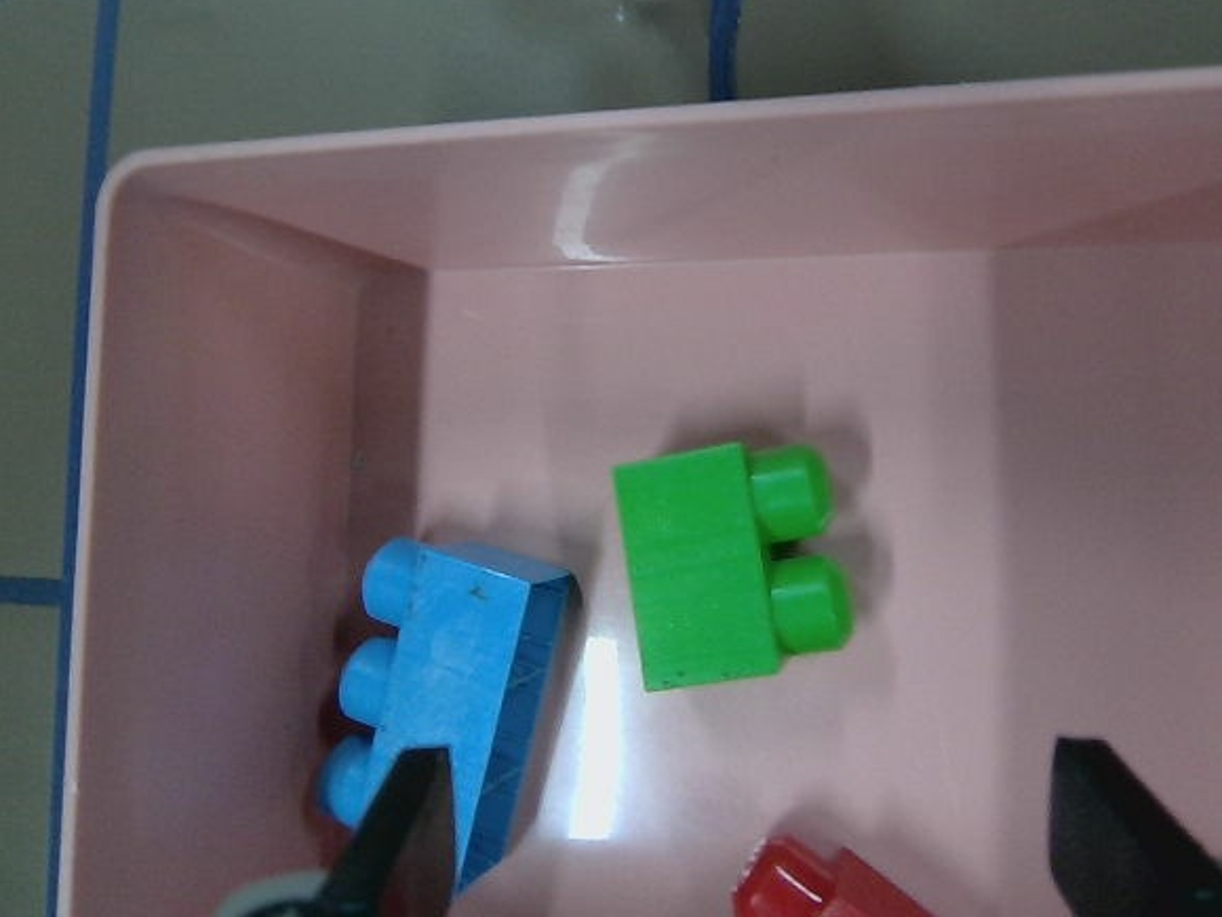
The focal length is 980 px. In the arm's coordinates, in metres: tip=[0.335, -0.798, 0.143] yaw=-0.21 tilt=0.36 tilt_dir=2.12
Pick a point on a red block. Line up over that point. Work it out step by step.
Red block: at (789, 880)
Spot straight below the gripper: (832, 666)
Offset right in the image ~ -0.012 m
Offset up in the image ~ -0.054 m
Image right, in the arm's axes = (cos(yaw), sin(yaw)) = (cos(-0.21), sin(-0.21)) = (0.978, -0.208)
Image up, in the arm's axes = (-sin(yaw), cos(yaw)) = (0.208, 0.978)
Move = offset right * image right + offset up * image up = -0.012 * (0.978, -0.208) + (-0.054) * (0.208, 0.978) = (-0.023, -0.050) m
Target = tip + move = (0.335, -0.798) + (-0.023, -0.050) = (0.312, -0.848) m
Distance to move = sqrt((-0.023)**2 + (-0.050)**2) = 0.055 m
Lined up to begin with (within 0.02 m)? 0.055 >= 0.02, so no
